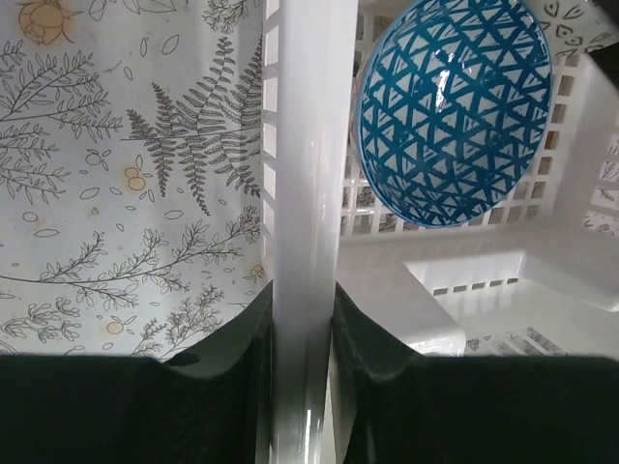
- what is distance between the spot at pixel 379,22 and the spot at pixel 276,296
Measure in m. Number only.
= 0.191
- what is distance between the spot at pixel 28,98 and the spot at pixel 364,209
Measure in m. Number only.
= 0.196
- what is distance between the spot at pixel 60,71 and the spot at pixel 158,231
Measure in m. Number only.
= 0.094
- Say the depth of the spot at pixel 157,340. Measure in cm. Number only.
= 24.7
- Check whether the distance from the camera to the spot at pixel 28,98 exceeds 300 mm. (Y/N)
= N
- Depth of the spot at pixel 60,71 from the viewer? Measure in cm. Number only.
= 18.1
